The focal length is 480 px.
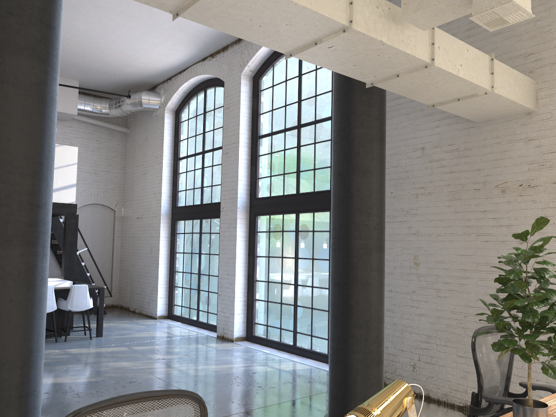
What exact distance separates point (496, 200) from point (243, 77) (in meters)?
5.25

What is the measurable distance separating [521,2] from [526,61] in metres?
2.45

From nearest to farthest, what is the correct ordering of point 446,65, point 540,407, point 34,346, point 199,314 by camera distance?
point 540,407 < point 34,346 < point 446,65 < point 199,314

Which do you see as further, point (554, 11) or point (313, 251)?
point (313, 251)

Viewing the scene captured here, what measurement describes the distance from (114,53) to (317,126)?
477 cm

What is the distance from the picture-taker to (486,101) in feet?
14.3

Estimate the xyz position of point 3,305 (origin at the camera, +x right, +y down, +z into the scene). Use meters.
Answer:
(-1.46, 0.48, 2.55)

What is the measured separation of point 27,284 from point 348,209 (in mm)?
2805

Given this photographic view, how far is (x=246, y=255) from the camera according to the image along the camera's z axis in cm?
855

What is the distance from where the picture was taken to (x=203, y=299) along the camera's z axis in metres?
9.76

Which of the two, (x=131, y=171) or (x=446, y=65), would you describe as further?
(x=131, y=171)

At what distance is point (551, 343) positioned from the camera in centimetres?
234

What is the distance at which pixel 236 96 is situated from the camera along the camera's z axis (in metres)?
8.70

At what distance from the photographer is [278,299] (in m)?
7.94

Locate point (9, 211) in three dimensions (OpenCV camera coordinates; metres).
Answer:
(-1.44, -0.02, 2.59)

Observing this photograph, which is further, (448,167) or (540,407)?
(448,167)

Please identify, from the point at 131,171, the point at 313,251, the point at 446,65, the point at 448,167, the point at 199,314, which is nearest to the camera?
the point at 446,65

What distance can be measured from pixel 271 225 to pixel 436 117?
3581mm

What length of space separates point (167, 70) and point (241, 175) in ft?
11.7

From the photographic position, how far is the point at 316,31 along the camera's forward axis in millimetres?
3030

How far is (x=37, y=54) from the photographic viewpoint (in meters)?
2.72

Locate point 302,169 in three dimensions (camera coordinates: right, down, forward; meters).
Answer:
(0.39, -0.74, 7.67)

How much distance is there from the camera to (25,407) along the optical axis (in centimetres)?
264
